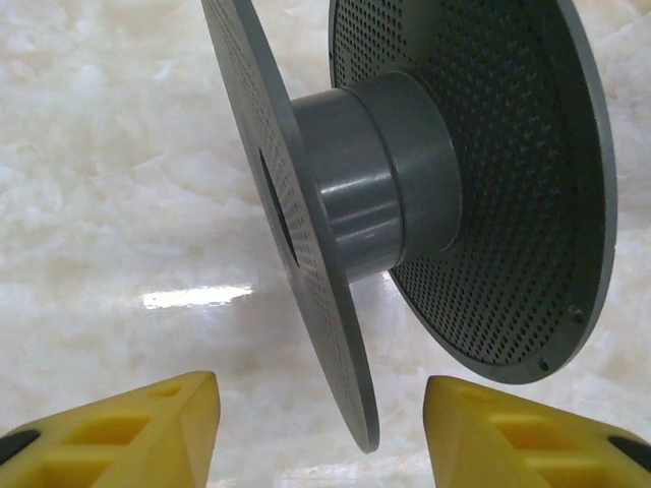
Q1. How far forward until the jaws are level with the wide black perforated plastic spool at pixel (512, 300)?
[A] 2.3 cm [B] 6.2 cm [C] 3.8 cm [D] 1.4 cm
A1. C

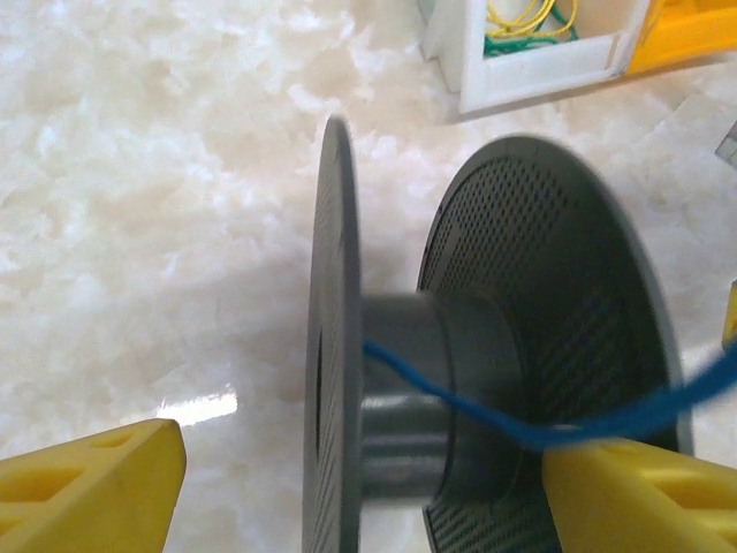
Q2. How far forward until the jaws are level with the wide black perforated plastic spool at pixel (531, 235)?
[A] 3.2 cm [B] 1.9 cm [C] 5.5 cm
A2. C

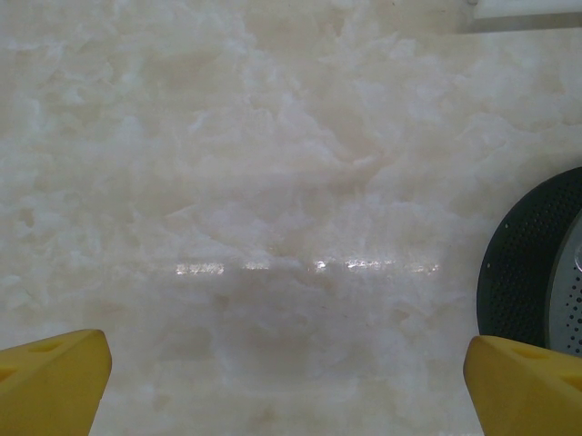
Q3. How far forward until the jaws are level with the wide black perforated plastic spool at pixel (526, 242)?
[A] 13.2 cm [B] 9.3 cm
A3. A

